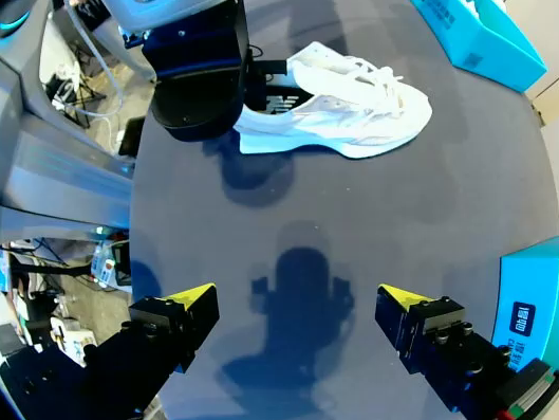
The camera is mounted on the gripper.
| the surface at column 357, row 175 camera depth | 0.29 meters. |
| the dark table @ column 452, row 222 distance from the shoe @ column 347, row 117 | 0.22 meters. |
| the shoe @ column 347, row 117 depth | 0.23 meters. |
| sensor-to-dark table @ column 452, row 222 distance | 0.26 meters. |
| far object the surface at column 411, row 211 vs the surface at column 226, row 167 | The surface at column 226, row 167. |
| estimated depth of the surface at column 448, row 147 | 0.28 meters. |
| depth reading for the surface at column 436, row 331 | 0.06 meters. |
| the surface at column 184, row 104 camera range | 0.13 meters. |
